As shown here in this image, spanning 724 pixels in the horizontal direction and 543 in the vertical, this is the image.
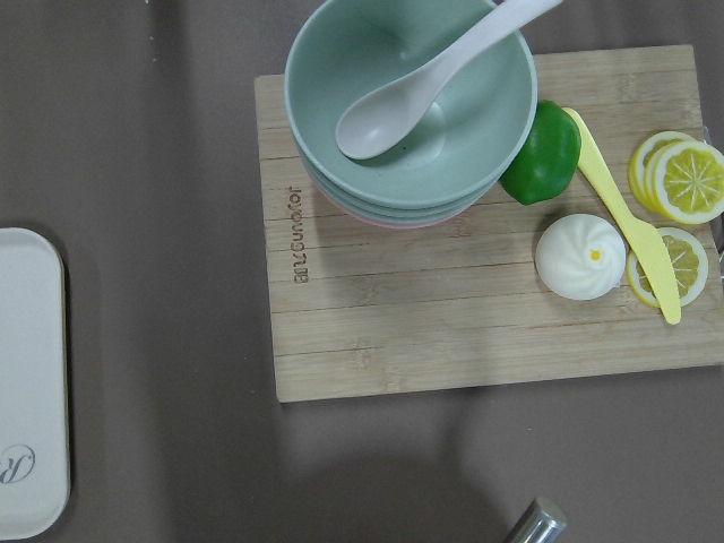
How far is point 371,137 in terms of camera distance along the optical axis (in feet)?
1.05

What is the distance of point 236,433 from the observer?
38.5 centimetres

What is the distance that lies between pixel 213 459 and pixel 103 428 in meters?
0.09

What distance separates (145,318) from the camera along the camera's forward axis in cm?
39.0

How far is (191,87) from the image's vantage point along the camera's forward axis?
0.40 metres

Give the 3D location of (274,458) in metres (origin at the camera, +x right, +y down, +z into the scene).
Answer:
(-0.065, 0.139, 0.384)

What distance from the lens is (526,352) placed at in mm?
375

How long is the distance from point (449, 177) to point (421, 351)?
0.13m

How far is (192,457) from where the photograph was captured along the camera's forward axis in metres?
0.38

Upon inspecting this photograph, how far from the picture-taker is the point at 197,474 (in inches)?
15.09

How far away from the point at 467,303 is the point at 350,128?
150 millimetres

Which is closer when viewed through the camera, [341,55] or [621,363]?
[341,55]

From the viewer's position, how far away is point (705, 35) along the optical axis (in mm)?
400

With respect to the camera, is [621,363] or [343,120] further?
[621,363]

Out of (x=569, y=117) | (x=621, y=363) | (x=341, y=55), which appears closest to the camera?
(x=341, y=55)

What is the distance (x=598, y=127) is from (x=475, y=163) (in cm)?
14.6

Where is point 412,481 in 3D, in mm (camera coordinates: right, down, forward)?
(36, 155, 383)

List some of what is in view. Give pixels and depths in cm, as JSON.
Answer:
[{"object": "cutting board", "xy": [475, 294], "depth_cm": 37.7}]
